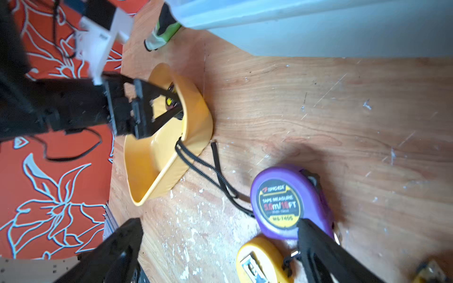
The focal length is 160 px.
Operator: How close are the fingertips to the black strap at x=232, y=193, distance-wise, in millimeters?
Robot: 142
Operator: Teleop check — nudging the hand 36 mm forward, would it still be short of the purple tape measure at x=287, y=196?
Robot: yes
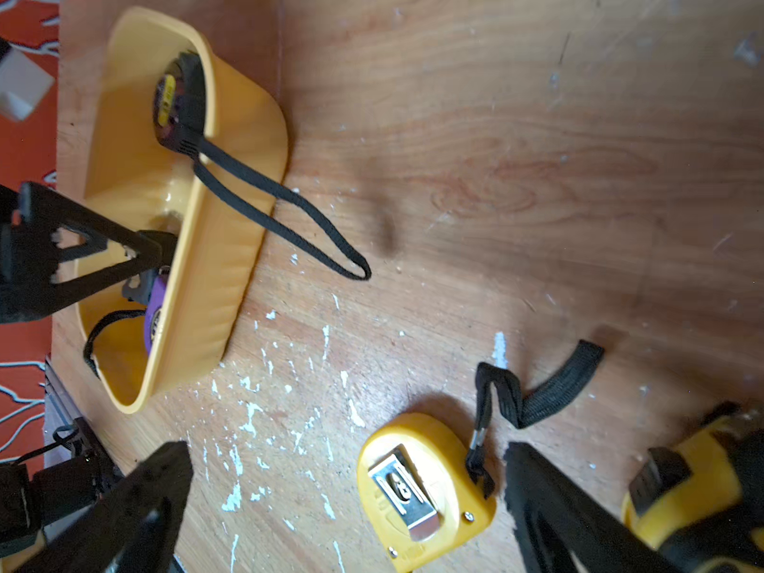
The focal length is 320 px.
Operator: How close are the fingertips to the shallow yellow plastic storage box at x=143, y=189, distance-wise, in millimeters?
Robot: 302
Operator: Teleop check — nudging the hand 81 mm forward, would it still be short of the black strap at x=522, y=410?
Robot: no
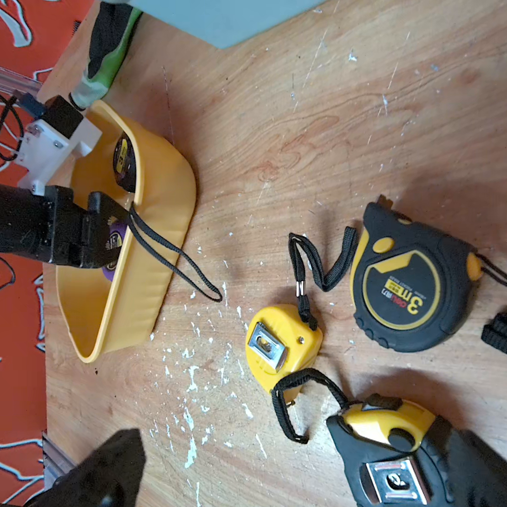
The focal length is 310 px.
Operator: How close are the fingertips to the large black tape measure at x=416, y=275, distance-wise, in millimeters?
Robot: 92
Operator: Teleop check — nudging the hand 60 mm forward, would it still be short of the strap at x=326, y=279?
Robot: yes
